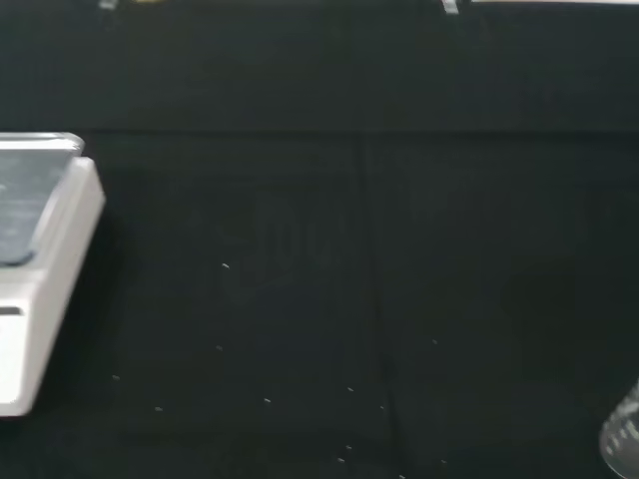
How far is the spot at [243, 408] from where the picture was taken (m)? about 0.450 m
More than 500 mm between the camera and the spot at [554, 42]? yep
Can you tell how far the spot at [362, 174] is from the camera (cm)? about 63.9 cm
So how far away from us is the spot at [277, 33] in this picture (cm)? about 83.8 cm
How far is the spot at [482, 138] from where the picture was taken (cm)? about 69.0 cm
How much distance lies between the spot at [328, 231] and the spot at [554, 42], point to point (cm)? about 49.0 cm
